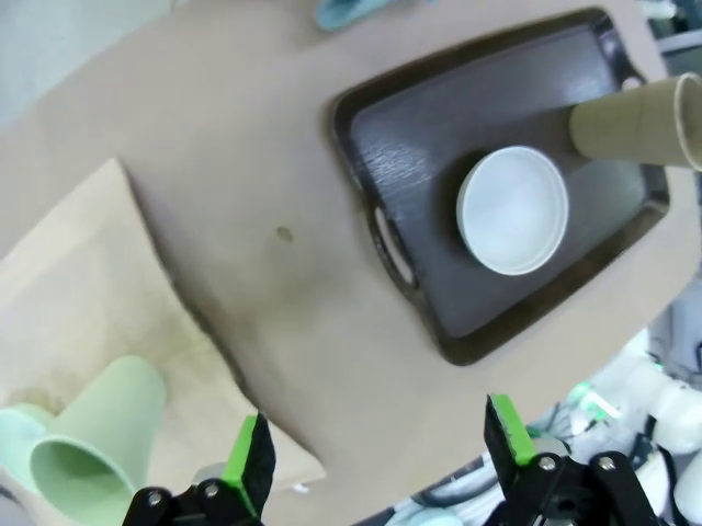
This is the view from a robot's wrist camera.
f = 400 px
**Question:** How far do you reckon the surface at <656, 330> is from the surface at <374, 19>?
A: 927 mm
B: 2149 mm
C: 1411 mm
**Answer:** B

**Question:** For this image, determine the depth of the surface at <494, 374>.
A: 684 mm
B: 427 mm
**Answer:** B

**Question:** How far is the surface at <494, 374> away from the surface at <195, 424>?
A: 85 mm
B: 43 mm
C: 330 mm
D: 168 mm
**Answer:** C

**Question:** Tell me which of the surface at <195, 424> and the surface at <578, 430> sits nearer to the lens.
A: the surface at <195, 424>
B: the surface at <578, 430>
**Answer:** A

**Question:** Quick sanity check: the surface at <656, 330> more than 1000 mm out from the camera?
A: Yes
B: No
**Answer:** A

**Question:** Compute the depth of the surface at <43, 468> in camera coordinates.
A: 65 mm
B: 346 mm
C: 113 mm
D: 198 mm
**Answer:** D

